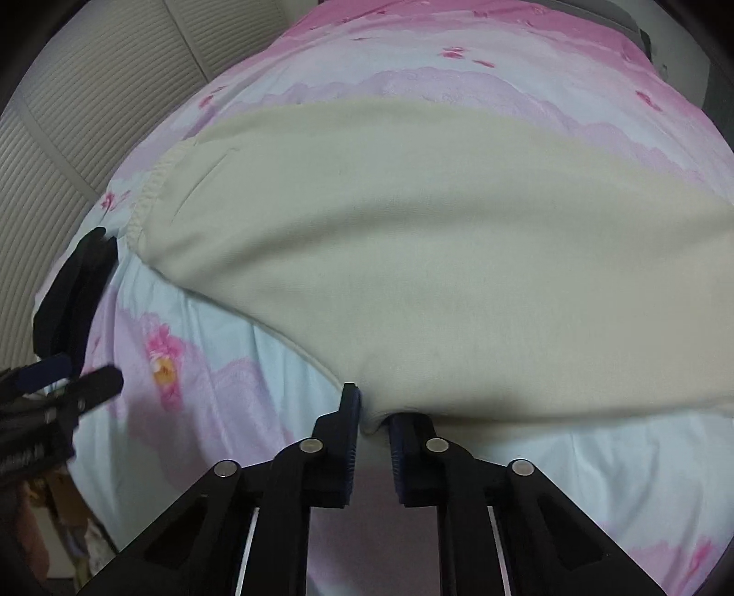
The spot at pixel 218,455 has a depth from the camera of 15.3 cm.
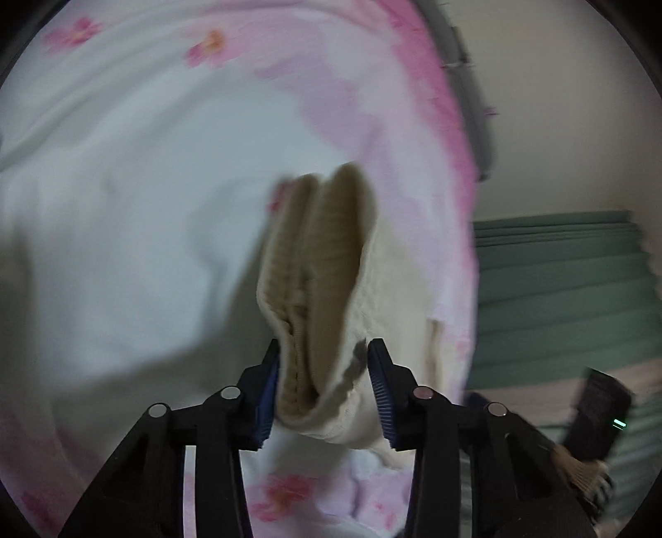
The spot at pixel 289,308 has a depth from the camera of 12.6 cm.
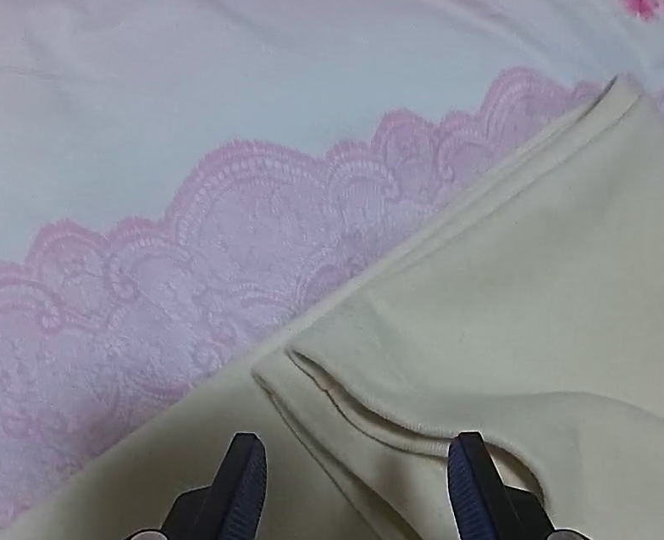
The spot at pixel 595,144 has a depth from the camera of 23.0 cm.
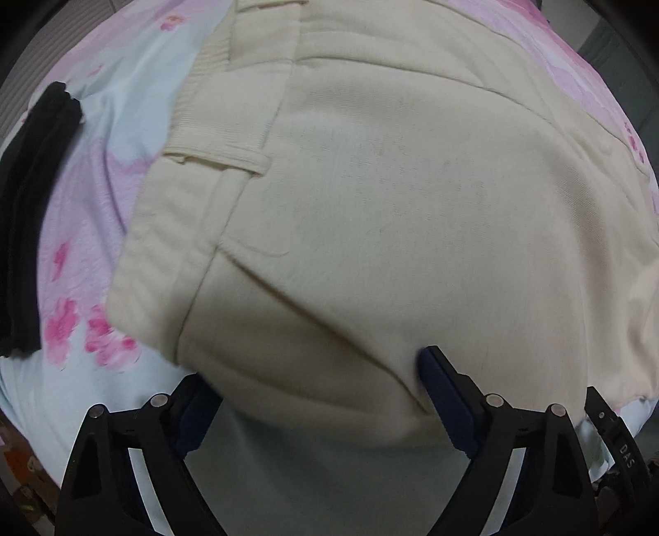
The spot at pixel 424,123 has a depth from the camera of 9.4 cm.
